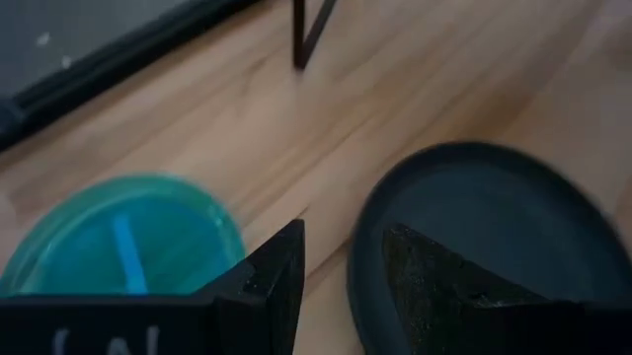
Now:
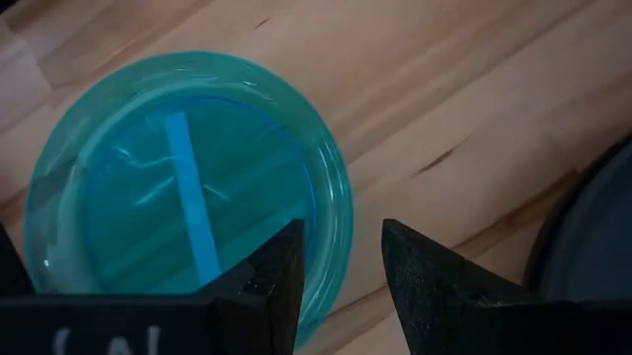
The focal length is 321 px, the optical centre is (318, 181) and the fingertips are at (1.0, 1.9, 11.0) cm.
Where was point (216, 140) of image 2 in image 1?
[151, 229]
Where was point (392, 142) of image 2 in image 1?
[268, 212]
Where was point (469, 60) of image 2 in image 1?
[311, 155]
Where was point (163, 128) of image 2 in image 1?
[110, 227]
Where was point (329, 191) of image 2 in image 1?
[231, 250]
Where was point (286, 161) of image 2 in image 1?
[201, 235]
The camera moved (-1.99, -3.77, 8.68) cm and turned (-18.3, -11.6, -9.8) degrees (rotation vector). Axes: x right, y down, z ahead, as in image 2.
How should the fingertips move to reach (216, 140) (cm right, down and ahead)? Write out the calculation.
In image 1: (151, 229)
Lens distortion: small
With the camera's turn undone = (151, 229) rotated by (18.3, 11.6, 9.8) degrees = (228, 104)
Shift in y = 104 - 140 = -36 px
Pixels from centre = 104 - 181 = -77 px
Depth = (focal length * move down - pixels from centre * move ahead) / shift = (321 * (-3.77) - (-77) * 8.68) / (-36) = (-1210.17 - (-668.36)) / (-36) = -541.81 / (-36) = 15.1 cm
Right of the camera = (x - centre x) * depth / focal length = (216 - 318) * 15.1 / 321 = -4.8 cm
Down from the camera = (y - centre y) * depth / focal length = (140 - 181) * 15.1 / 321 = -1.9 cm
Offset = (right, down, depth) - fingertips = (-4.8, -1.9, 15.1) - (1.0, 1.9, 11.0) = (-5.8, -3.8, 4.1) cm
Would closing now pinch that exact spot? no
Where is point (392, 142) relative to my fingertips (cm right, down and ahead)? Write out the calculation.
In image 1: (268, 212)
Lens distortion: small
With the camera's turn undone = (268, 212) rotated by (18.3, 11.6, 9.8) degrees = (338, 105)
Shift in x = 338 - 392 = -54 px
Pixels from centre = 338 - 318 = 20 px
Depth = (focal length * move right - pixels from centre * move ahead) / shift = (321 * (-1.99) - 20 * 8.68) / (-54) = (-638.79 - 173.6) / (-54) = -812.39 / (-54) = 15.0 cm
Right of the camera = (x - centre x) * depth / focal length = (392 - 318) * 15.0 / 321 = 3.5 cm
Down from the camera = (y - centre y) * depth / focal length = (142 - 181) * 15.0 / 321 = -1.8 cm
Offset = (right, down, depth) - fingertips = (3.5, -1.8, 15.0) - (1.0, 1.9, 11.0) = (2.5, -3.7, 4.0) cm
Would closing now pinch that exact spot? no
